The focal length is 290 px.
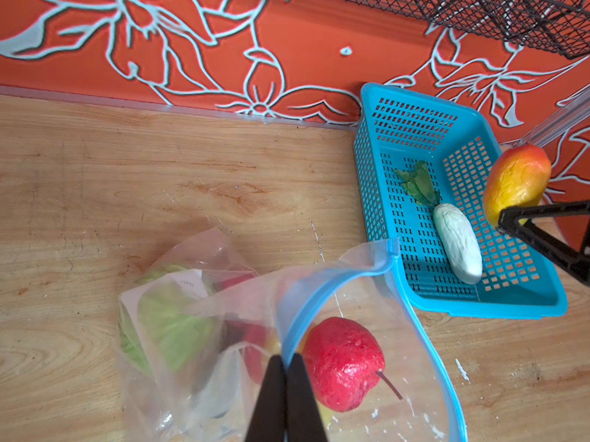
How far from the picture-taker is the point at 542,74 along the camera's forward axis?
1.900ft

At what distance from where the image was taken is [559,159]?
715 mm

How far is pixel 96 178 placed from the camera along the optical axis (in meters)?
0.389

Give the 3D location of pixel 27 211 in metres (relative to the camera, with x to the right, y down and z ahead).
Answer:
(-0.333, -0.012, 0.347)

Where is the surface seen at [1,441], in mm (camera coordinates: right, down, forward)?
(-271, 189, 268)

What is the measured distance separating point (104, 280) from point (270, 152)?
30.4 cm

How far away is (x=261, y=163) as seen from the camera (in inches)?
19.09

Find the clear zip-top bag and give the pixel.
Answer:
[203, 313]

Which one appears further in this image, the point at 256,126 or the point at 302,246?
the point at 256,126

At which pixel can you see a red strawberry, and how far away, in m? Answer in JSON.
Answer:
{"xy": [344, 363], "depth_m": 0.210}

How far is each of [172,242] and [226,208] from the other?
0.089 m

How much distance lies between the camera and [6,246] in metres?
0.325

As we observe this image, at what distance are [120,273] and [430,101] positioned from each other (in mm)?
554

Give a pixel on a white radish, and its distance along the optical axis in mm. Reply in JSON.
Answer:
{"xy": [458, 246], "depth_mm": 485}

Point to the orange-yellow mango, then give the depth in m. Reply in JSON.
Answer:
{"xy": [516, 188], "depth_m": 0.280}

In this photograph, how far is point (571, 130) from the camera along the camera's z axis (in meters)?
0.689

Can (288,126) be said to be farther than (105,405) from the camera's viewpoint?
Yes

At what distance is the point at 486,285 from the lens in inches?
19.61

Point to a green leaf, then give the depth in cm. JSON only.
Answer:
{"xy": [418, 184], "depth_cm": 54.5}

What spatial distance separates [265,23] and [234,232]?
287mm

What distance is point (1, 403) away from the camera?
0.276 metres

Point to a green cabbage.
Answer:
(171, 322)

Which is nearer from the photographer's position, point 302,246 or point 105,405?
point 105,405
